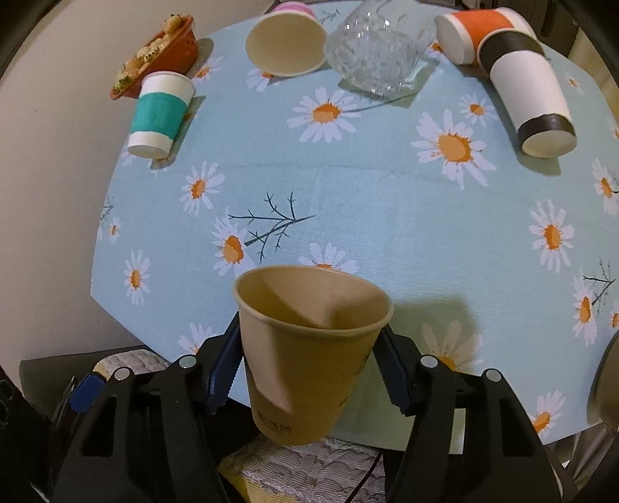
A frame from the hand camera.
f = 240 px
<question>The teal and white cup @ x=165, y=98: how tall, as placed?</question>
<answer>68 millimetres</answer>
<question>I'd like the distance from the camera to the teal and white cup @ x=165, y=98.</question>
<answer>179 millimetres</answer>
